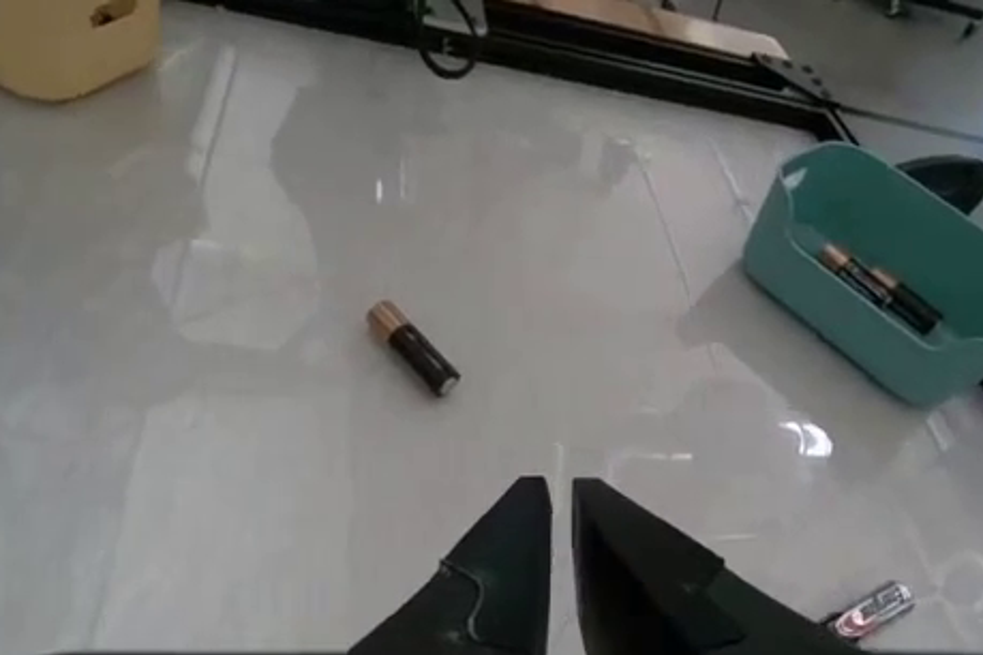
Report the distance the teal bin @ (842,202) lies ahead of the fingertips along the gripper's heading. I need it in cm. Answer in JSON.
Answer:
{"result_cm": 34.6}
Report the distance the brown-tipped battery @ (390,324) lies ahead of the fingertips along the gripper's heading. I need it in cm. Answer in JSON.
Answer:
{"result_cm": 19.1}
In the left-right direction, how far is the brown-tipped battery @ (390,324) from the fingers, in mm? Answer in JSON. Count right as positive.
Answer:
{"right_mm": -53}
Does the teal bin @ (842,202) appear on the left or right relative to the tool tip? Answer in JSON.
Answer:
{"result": "right"}
